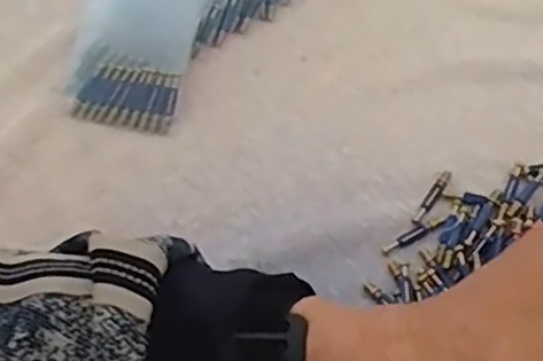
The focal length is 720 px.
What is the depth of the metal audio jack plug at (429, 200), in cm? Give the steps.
Edges: (450, 172), (415, 223)
Physical span ≈ 3.5 cm
Span in the image = √((450 - 415)² + (223 - 172)²) = 62 px
Depth = focal length × physical span / span in the image = 720 × 3.5 / 62 = 40.6 cm
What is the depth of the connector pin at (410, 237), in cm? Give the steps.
Edges: (382, 254), (446, 218)
Physical span ≈ 4.0 cm
Span in the image = √((446 - 382)² + (254 - 218)²) = 73 px
Depth = focal length × physical span / span in the image = 720 × 4.0 / 73 = 39.5 cm
